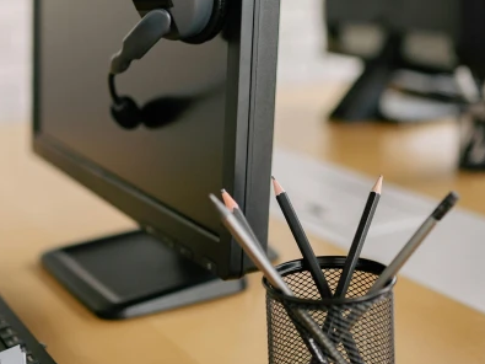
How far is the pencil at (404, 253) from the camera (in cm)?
62.7
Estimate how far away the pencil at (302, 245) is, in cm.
69.7
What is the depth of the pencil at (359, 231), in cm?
69.4
